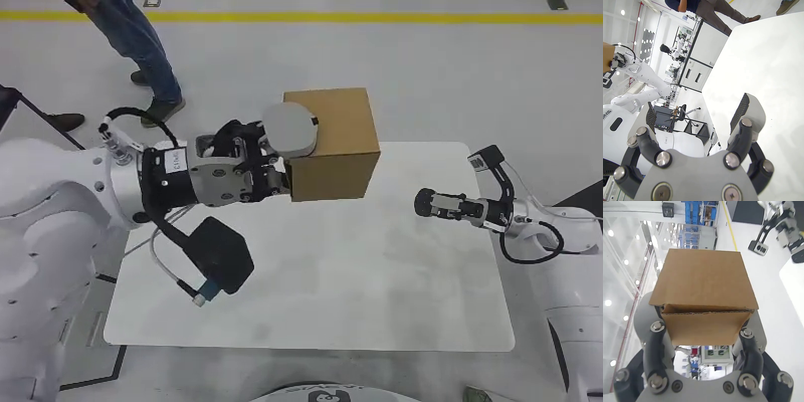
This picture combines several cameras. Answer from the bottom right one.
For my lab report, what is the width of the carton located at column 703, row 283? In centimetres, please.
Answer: 8.5
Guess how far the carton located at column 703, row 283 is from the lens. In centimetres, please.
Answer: 10.5
